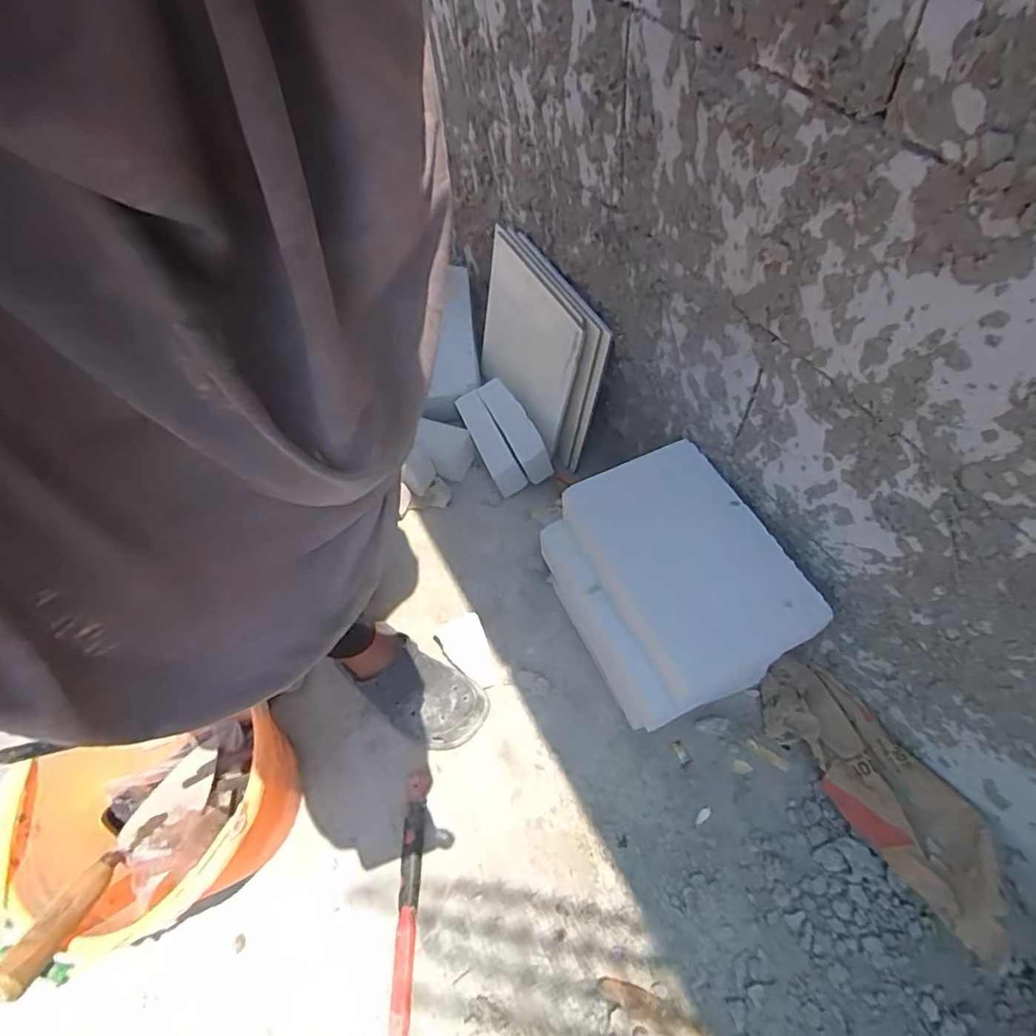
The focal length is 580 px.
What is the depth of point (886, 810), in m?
0.669
